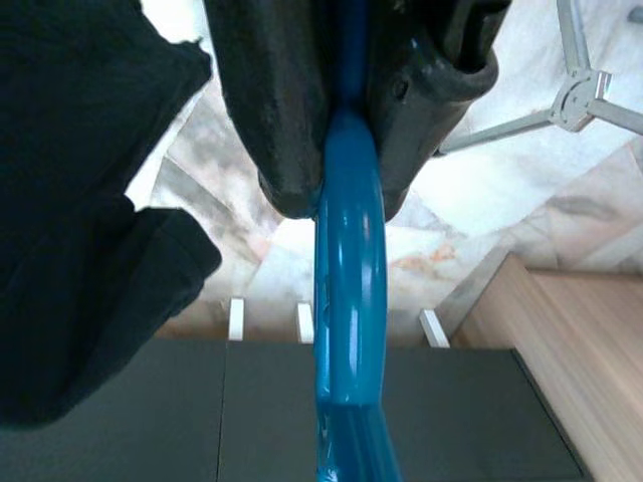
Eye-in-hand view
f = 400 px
Question: How far is the surface at column 569, row 323 from me, looking through this camera in centimeters? Roughly is fine.
Answer: 96

Question: The surface at column 529, row 345 — depth in centimeters? Roughly is fine.
Answer: 105

Question: Give the 3D distance separating the surface at column 610, row 387 and the surface at column 529, row 345. Measure in centimeters. Roughly is fine.
Answer: 22

Question: Camera-to-surface at column 610, row 387 range in centimeters? Roughly is fine.
Answer: 84

Question: Is the surface at column 284, row 249 set back farther from the camera than the surface at column 455, row 291?
Answer: nope

Question: Depth estimate for the surface at column 456, row 183, please. Measure in centimeters. Roughly is fine.
Answer: 100

Question: Can you estimate how far the surface at column 473, row 263 is from the surface at column 284, row 249 in centimeters? Roughly is fine.
Answer: 56

